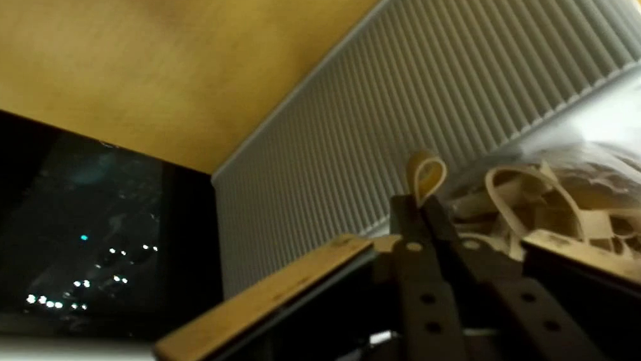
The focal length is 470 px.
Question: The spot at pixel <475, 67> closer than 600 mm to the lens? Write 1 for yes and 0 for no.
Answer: 1

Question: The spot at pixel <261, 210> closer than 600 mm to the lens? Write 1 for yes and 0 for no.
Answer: 1

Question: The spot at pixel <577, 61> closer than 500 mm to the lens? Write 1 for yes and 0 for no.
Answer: 1

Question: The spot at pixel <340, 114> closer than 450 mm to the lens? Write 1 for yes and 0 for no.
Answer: 1

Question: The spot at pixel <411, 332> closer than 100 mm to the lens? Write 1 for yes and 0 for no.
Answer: 1

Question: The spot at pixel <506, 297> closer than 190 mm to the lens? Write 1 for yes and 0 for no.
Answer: 1

